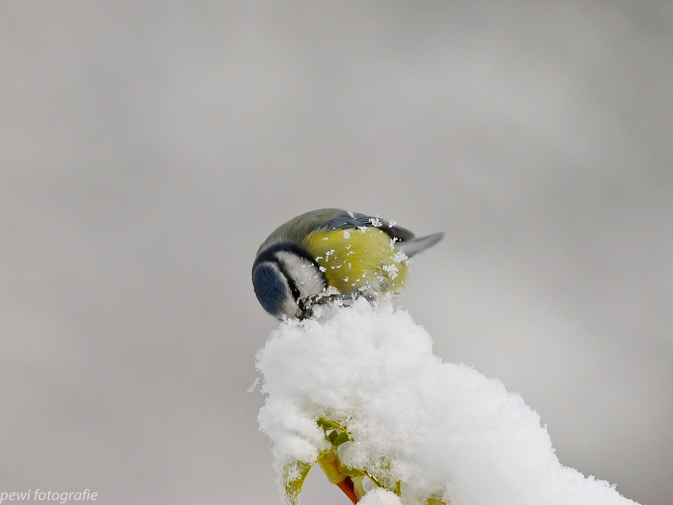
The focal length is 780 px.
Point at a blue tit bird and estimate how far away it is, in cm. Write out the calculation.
Pixel: (332, 260)
Edges: (252, 277), (442, 235)
Size in pixels = √((442 - 252)² + (277 - 235)²) = 195 px
Real size ≈ 7.7 cm
Depth = focal length · real size / size in pixels = 780 · 7.7 / 195 = 30.8 cm
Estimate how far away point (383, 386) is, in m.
0.148
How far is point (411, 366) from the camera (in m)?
0.150
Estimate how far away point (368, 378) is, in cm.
14.8
